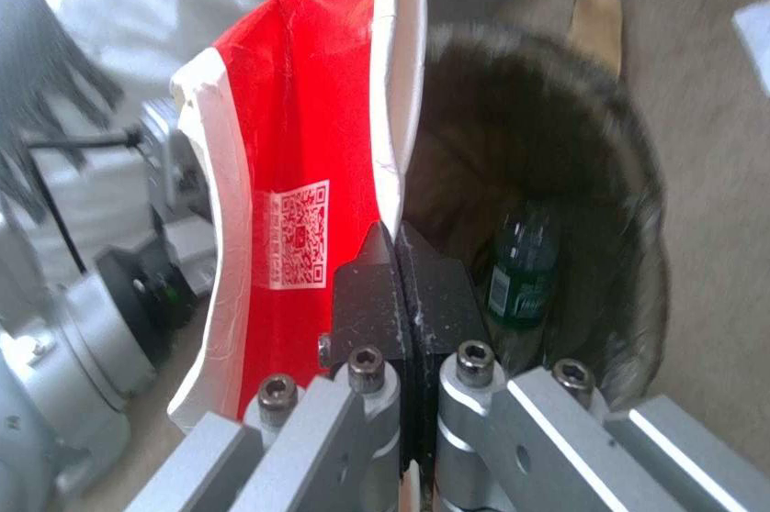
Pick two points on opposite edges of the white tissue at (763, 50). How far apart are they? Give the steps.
Real size ~ 12.0 cm
Opposite edges: (763, 2), (763, 87)
Apparent size = 87 - 2 = 85 px
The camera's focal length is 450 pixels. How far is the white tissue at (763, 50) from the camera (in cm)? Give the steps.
Distance from the camera = focal length * real size / apparent size = 450 * 12.0 / 85 = 63.5 cm
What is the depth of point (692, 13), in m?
0.73
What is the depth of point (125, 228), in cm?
57.5
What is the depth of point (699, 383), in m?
0.55
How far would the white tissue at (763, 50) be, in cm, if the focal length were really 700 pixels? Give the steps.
Distance from the camera = focal length * real size / apparent size = 700 * 12.0 / 85 = 98.8 cm
